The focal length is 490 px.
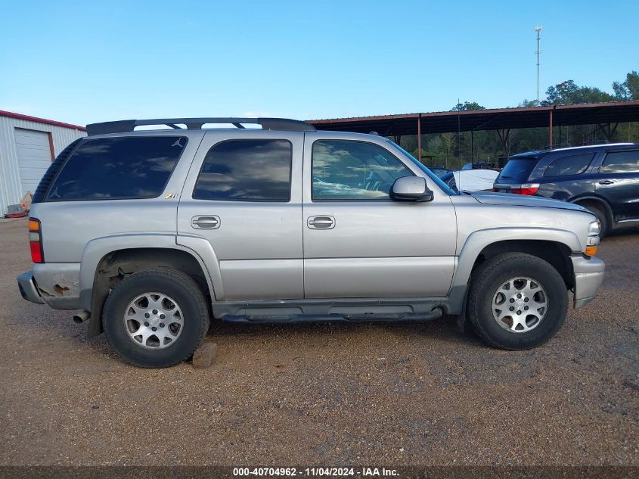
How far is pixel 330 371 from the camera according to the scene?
150 inches

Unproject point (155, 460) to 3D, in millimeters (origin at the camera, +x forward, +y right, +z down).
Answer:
(2715, -911, 1226)

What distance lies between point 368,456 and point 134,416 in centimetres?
158

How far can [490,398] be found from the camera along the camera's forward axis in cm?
329

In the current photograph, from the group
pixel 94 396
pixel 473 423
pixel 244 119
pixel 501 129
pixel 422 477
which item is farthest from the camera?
pixel 501 129

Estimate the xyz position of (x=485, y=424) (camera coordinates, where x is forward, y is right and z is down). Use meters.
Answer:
(2.97, 1.01, 1.13)

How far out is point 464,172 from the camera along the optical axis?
1475 cm

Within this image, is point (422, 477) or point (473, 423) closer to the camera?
point (422, 477)

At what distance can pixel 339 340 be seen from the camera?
178 inches

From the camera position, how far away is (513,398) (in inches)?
129

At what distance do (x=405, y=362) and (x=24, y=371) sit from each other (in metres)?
3.13

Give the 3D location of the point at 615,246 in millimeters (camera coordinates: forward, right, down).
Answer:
(8711, 5280, 121)

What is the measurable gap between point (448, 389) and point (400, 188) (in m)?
1.52

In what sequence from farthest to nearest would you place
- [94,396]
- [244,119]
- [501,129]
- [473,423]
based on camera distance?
1. [501,129]
2. [244,119]
3. [94,396]
4. [473,423]

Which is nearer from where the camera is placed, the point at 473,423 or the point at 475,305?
the point at 473,423

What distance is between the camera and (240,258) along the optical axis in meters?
3.88

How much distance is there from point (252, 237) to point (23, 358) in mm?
2408

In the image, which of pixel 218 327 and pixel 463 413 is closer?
pixel 463 413

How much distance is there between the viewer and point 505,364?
383 cm

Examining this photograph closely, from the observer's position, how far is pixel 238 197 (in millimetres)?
3965

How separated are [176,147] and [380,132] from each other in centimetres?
2024

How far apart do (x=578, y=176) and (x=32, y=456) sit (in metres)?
8.86

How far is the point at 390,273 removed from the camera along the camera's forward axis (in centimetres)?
393
